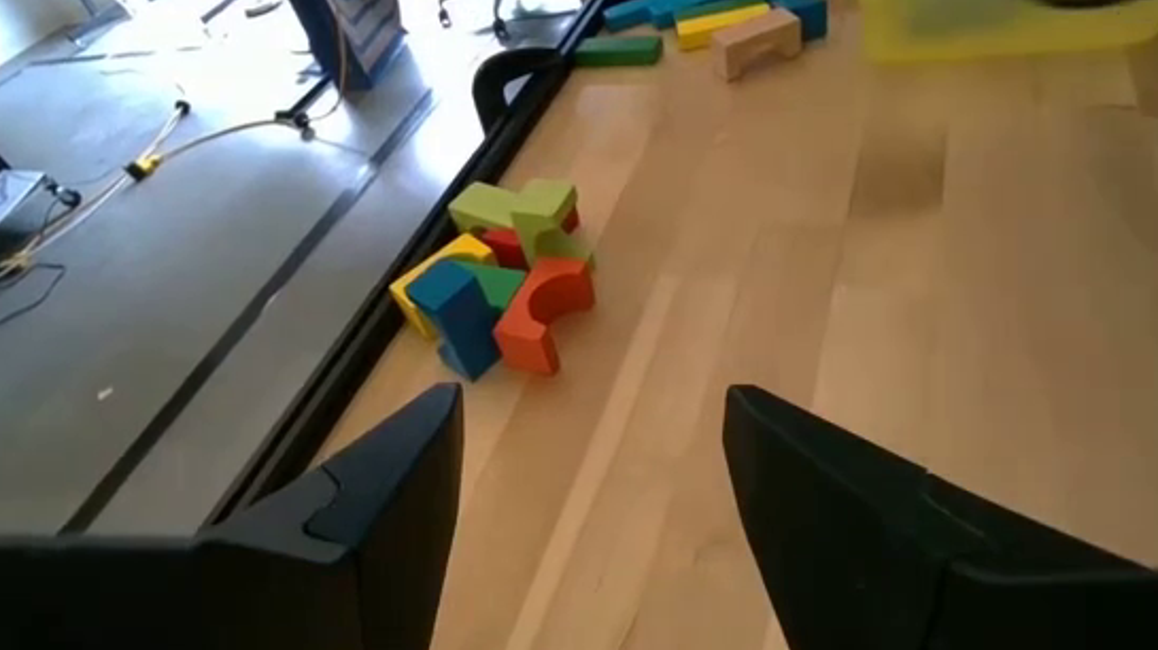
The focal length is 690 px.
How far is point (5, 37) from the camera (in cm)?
391.6
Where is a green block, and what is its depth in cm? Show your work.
Pixel: (604, 52)
Opposite edges: (576, 52), (661, 52)
Apparent span = 661 - 576 = 85 px
Physical span: about 7.6 cm
Depth = focal length * physical span / apparent span = 690 * 7.6 / 85 = 61.7 cm
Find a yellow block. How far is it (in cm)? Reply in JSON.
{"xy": [700, 28], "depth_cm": 57.3}
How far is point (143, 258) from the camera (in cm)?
238.8
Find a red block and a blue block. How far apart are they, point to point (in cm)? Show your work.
Red block: at (553, 296), depth: about 38.9 cm
Blue block: at (445, 292), depth: about 35.5 cm
Gap in the image plane: about 5.8 cm
Depth gap = 38.9 - 35.5 = 3.4 cm
Straight-line distance = sqrt(gap in the image plane^2 + depth gap^2) = sqrt(5.8^2 + 3.4^2) = 6.7 cm
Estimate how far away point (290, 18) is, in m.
3.66
